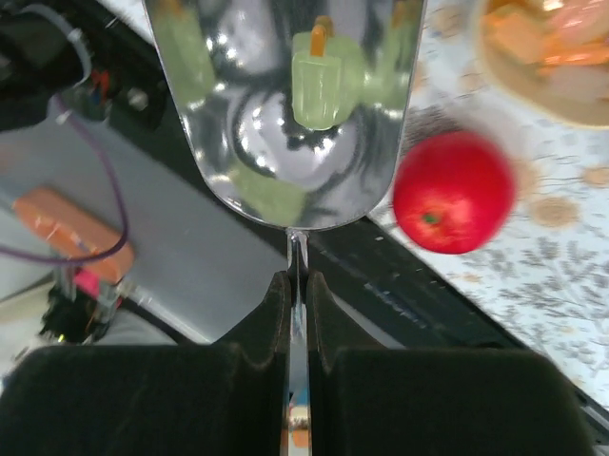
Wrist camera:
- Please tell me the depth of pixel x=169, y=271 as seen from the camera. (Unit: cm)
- Pixel x=169, y=271 has a depth from the camera of 59.9 centimetres.
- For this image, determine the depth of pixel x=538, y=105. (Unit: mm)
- Pixel x=538, y=105 has a depth from the camera of 187 millimetres.
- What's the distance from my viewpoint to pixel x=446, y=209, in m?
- In this image, the depth of pixel x=446, y=209 is roughly 0.214 metres.
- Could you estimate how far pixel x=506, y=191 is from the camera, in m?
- In this image, the depth of pixel x=506, y=191 is roughly 0.208 metres.
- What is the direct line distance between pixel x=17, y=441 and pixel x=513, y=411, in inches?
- The 3D distance between pixel x=17, y=441 and pixel x=513, y=411 comes to 1.6 inches.
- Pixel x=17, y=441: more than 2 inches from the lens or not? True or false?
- false
